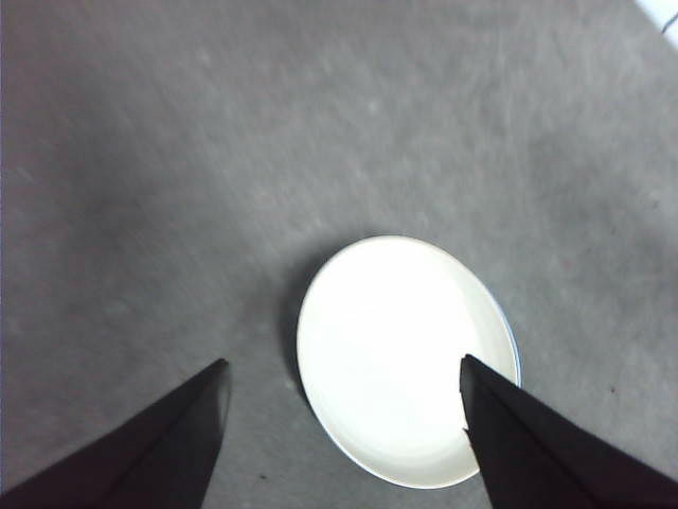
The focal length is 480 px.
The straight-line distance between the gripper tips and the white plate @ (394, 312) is 12 inches.
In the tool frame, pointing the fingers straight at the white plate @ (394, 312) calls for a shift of 2 inches right and 5 inches down.
